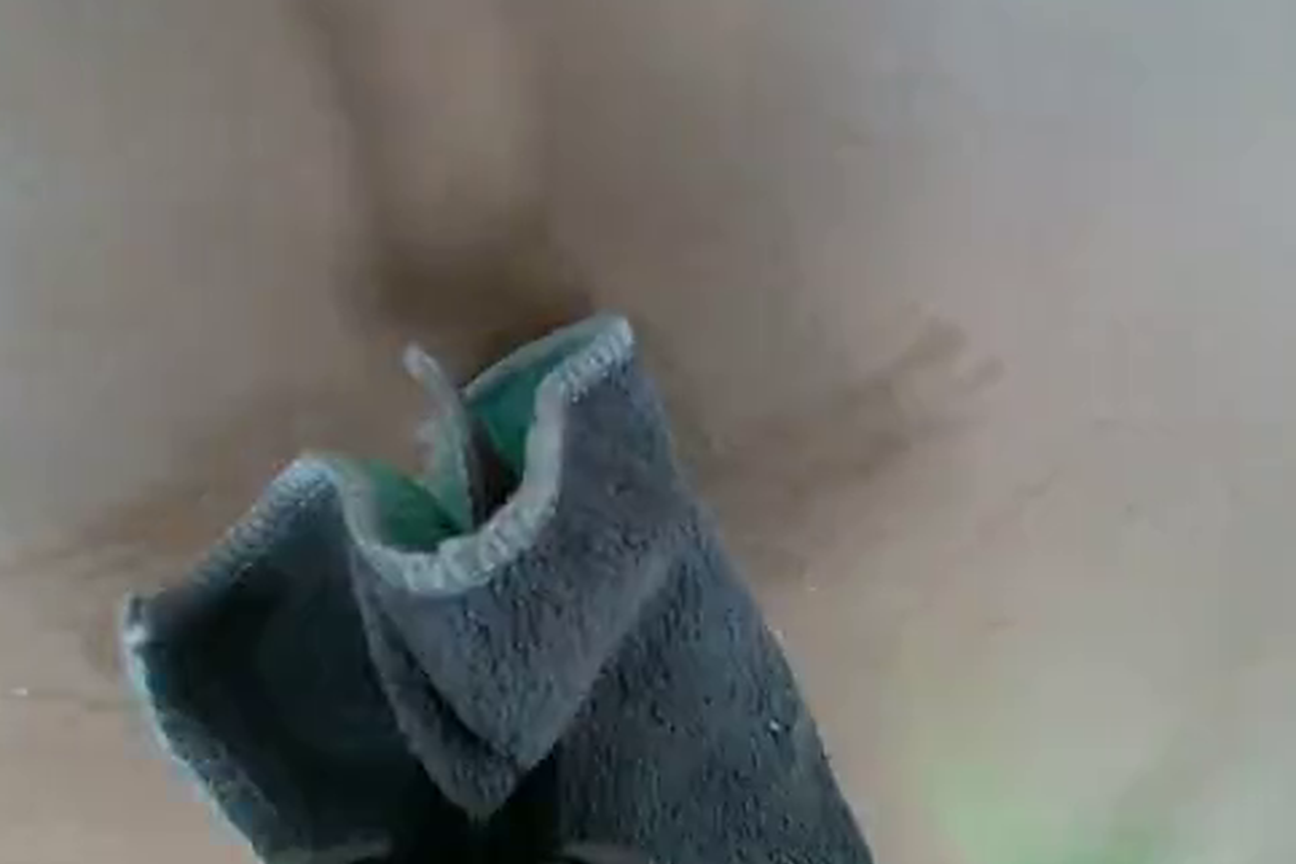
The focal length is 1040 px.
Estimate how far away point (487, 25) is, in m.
0.157
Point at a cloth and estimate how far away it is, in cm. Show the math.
Pixel: (371, 631)
Edge pixels: (252, 843), (754, 606)
Apparent size = sqrt((754 - 252)^2 + (843 - 606)^2) = 555 px
Actual size: about 7.6 cm
Depth = focal length * actual size / apparent size = 1040 * 7.6 / 555 = 14.2 cm
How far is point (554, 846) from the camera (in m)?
0.120
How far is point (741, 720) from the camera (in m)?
0.145
